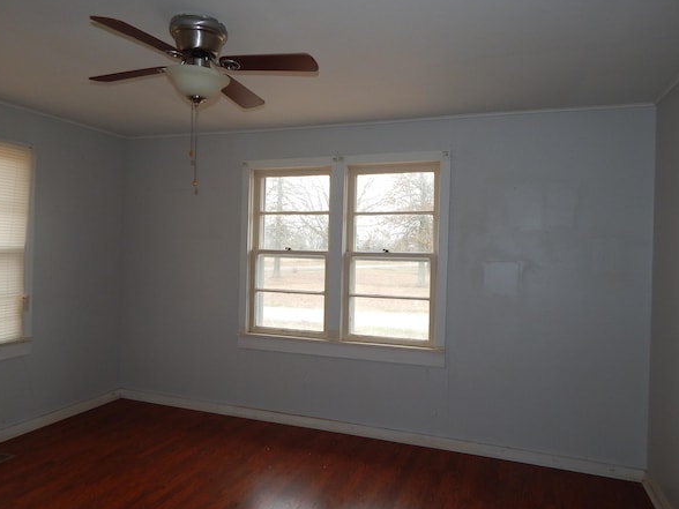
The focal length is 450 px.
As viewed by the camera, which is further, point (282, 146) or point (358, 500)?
point (282, 146)

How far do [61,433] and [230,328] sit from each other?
1529 millimetres

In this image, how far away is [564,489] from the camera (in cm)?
295

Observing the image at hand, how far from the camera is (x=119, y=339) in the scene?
4.52 m

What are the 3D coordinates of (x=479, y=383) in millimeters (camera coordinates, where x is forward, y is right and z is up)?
(3433, 1059, -975)

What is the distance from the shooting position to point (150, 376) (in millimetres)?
4410

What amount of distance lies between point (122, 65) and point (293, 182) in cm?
173

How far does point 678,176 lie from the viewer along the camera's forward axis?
102 inches

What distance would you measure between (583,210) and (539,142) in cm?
58

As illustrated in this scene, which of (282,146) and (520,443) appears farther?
(282,146)

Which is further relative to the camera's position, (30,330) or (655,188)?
(30,330)

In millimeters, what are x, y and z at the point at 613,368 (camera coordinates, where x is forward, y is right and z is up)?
(3141, 1892, -788)

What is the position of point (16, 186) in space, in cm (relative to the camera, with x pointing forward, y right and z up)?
(350, -250, 53)

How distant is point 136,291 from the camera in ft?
14.6

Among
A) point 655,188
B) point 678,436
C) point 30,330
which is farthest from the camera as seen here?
point 30,330

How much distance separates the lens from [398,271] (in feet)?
12.2

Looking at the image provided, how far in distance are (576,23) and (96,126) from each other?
384 centimetres

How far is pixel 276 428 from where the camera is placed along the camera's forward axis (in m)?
3.84

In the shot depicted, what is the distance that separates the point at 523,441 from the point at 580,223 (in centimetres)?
163

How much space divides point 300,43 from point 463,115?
1646 mm

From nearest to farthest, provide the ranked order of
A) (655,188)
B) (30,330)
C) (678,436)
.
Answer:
(678,436), (655,188), (30,330)

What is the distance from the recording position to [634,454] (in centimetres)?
310

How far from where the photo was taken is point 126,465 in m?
3.14
